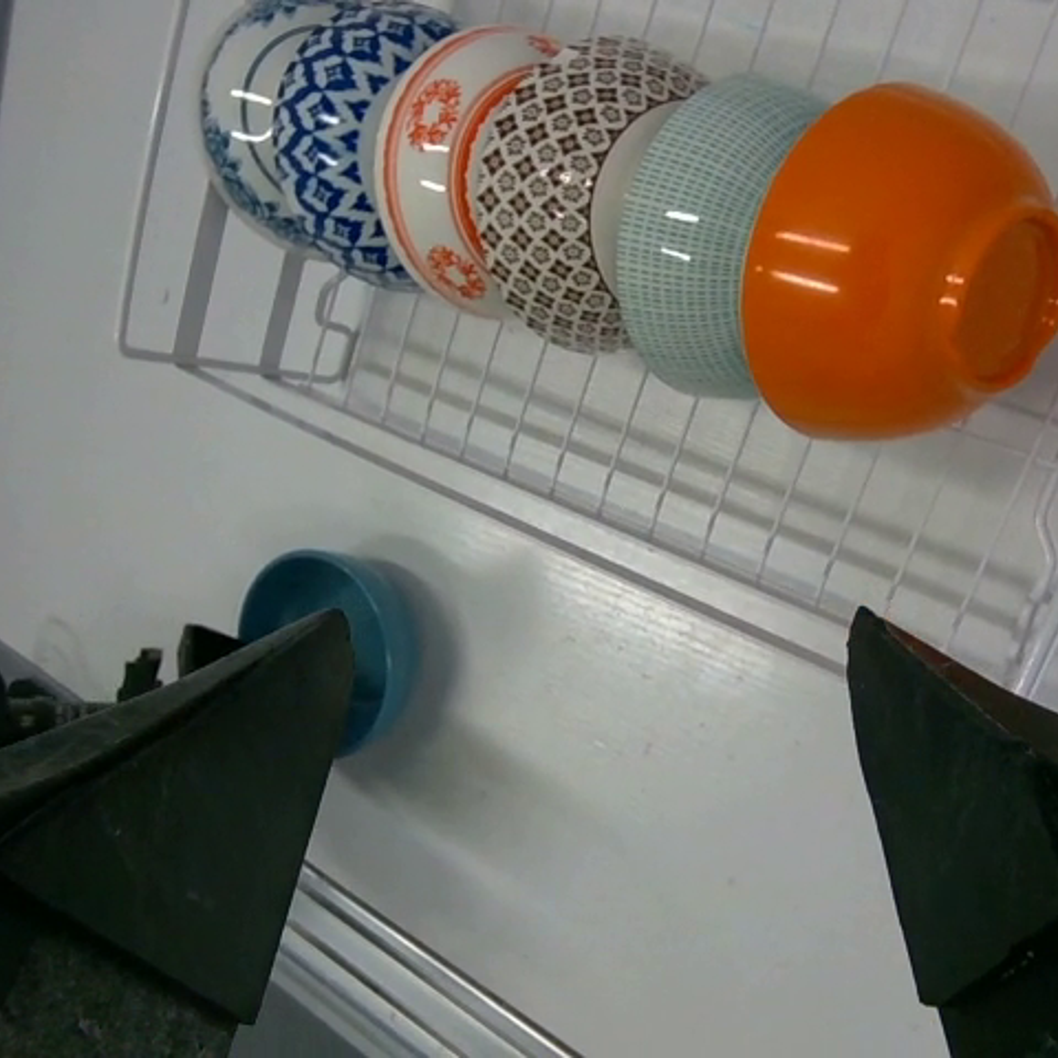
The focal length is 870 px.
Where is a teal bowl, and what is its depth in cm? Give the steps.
Pixel: (704, 177)
Edges: (670, 384), (744, 75)
Span in pixels = √((744 - 670)² + (384 - 75)²) = 318 px
Physical span ≈ 10.2 cm
Depth = focal length · physical span / span in pixels = 870 · 10.2 / 318 = 27.9 cm
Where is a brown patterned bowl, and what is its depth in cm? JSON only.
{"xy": [571, 133], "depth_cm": 28.3}
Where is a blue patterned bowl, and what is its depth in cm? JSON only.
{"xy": [336, 87], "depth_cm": 32.4}
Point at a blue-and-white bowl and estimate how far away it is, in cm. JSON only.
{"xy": [258, 42], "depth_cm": 35.3}
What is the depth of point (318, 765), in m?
0.14
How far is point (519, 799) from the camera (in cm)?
47.5
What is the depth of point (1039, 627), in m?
0.35
